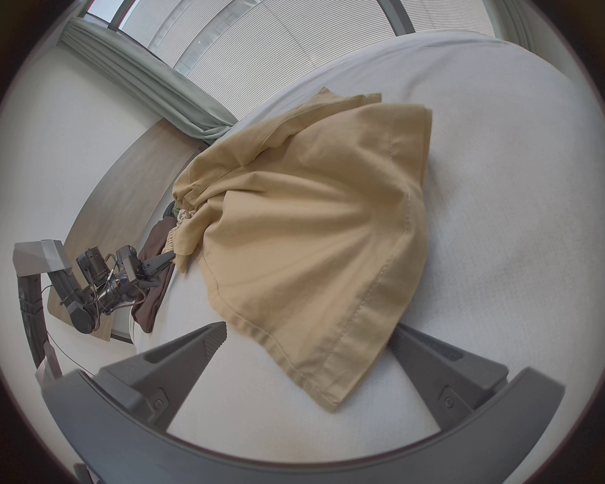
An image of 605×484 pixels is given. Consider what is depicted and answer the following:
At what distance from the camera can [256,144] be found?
0.527ft

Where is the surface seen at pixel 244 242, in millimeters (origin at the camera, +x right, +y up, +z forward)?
(-61, -1, 165)

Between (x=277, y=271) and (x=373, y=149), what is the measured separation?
0.344 ft

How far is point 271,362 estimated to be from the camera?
0.297 feet

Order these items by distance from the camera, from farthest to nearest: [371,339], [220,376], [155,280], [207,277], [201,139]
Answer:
[201,139], [155,280], [207,277], [220,376], [371,339]

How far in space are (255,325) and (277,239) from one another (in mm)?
72

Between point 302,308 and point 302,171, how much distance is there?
111mm

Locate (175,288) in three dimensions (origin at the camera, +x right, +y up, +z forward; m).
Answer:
(-0.236, -0.087, 0.252)

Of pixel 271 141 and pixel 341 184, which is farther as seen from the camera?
pixel 271 141

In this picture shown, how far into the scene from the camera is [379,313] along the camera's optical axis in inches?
2.73

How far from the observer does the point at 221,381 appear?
0.340 feet

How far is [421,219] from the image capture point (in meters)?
0.070

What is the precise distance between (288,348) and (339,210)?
0.316ft

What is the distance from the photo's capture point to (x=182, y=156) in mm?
920

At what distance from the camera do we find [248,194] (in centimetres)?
17.6

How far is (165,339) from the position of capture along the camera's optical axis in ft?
0.658

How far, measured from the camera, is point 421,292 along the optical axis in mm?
64

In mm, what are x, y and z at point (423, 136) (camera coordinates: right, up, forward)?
(70, 61, 69)

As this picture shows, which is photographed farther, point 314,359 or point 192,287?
point 192,287

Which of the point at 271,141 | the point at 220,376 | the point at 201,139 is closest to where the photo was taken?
the point at 220,376

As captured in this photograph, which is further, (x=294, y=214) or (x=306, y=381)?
(x=294, y=214)

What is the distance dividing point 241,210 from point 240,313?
0.100 meters

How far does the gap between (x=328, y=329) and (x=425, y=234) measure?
0.069 m
